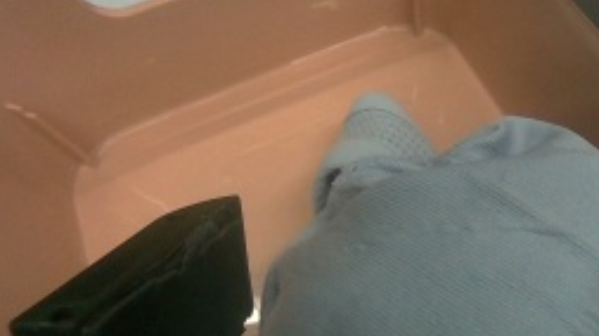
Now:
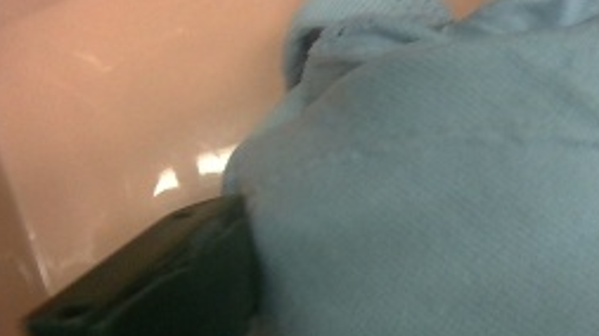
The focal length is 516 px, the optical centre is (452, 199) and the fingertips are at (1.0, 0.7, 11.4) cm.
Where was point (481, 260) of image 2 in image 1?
[443, 307]
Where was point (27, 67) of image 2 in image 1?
[117, 210]
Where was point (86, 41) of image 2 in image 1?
[159, 190]
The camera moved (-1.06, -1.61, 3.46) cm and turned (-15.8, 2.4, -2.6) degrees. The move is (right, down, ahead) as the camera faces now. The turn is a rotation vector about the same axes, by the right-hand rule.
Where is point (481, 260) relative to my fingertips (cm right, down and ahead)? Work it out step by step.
Same point in image 1: (443, 307)
Lens distortion: small
Corrected for the turn = (443, 307) rotated by (15.8, -2.4, 2.6) degrees = (420, 162)
Disparity in y = 162 - 260 = -98 px
Pixels from centre = 162 - 199 = -37 px
Depth = (focal length × move down - pixels from centre × move ahead) / disparity = (516 × (-1.61) - (-37) × 3.46) / (-98) = (-830.76 - (-128.02)) / (-98) = -702.74 / (-98) = 7.2 cm
Right of the camera = (x - centre x) × depth / focal length = (481 - 452) × 7.2 / 516 = 0.4 cm
Down from the camera = (y - centre y) × depth / focal length = (260 - 199) × 7.2 / 516 = 0.9 cm
From the fingertips = (right, down, depth) - fingertips = (0.4, 0.9, 7.2) - (1.0, 0.7, 11.4) = (-0.6, 0.2, -4.2) cm
Would the fingertips close on that exact spot? maybe
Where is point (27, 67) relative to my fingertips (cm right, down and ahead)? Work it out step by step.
Same point in image 1: (117, 210)
Lens distortion: small
Corrected for the turn = (117, 210) rotated by (15.8, -2.4, 2.6) degrees = (75, 46)
Disparity in x = 75 - 27 = 48 px
Pixels from centre = 75 - 452 = -377 px
Depth = (focal length × move right - pixels from centre × move ahead) / disparity = (516 × (-1.06) - (-377) × 3.46) / 48 = (-546.96 - (-1304.42)) / 48 = 757.46 / 48 = 15.8 cm
Right of the camera ≈ -13.2 cm
Down from the camera ≈ -4.1 cm
From the fingertips = (right, down, depth) - fingertips = (-13.2, -4.1, 15.8) - (1.0, 0.7, 11.4) = (-14.2, -4.8, 4.4) cm
Would the fingertips close on that exact spot? no
